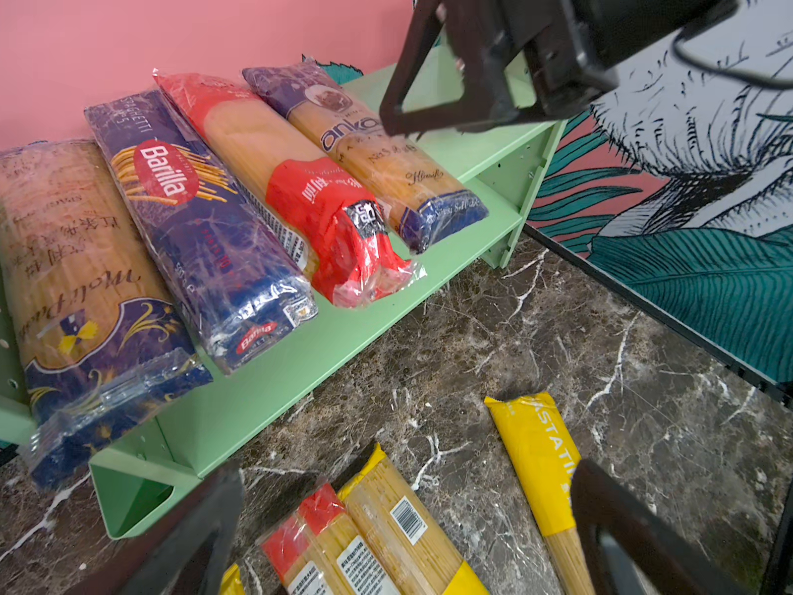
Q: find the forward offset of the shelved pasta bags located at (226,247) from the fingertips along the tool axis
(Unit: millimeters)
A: 122 mm
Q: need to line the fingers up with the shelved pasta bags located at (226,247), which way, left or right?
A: left
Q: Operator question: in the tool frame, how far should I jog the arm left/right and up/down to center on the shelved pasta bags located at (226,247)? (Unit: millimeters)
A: left by 100 mm and up by 21 mm
